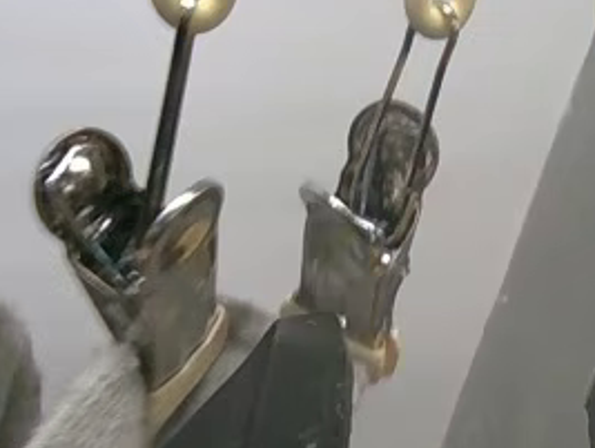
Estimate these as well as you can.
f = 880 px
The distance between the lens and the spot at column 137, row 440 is 13 cm.
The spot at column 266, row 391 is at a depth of 8 cm.
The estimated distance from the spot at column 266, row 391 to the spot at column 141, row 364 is 6 cm.
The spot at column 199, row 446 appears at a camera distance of 8 cm.
